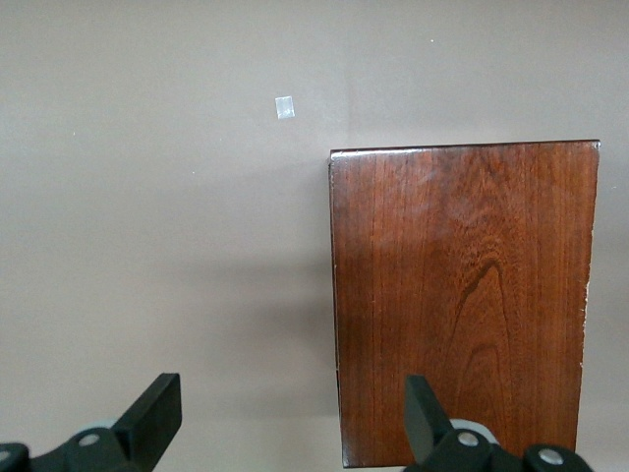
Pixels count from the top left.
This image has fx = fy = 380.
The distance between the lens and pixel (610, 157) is 0.566 meters.
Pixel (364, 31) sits 0.535 meters from the camera.
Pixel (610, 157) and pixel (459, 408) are 0.448 meters apart.
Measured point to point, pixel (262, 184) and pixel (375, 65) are 0.237 meters apart.
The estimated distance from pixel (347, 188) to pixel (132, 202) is 0.376 meters.
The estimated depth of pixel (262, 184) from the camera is 0.572 meters.
